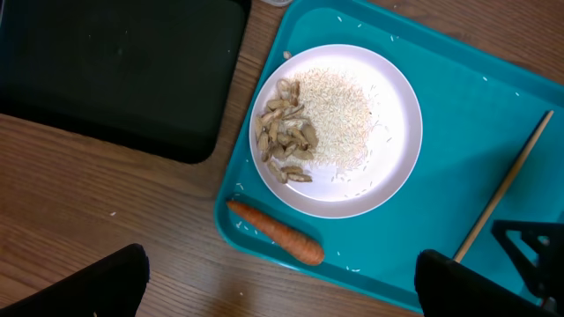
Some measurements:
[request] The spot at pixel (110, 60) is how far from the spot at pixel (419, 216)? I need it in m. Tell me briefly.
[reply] 0.396 m
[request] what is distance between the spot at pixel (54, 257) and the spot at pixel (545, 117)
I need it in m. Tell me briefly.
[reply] About 0.604 m apart.
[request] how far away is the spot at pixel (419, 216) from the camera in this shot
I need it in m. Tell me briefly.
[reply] The spot at pixel (419, 216) sits about 0.344 m away.
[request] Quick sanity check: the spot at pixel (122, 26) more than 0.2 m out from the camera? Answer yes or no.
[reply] yes
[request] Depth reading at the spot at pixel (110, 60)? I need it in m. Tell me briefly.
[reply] It's roughly 0.309 m from the lens.
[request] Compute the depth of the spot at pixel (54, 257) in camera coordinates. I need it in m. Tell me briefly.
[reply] 0.337 m from the camera.
